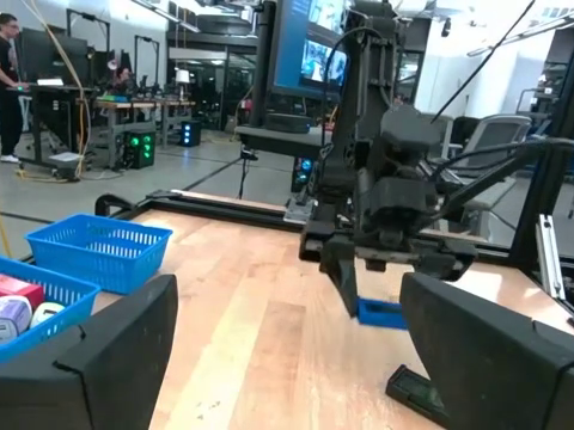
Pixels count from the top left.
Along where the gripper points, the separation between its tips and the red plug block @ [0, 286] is 8.9in.
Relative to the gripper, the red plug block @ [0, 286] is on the left.
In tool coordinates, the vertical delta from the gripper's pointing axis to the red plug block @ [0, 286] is 5.1in down.
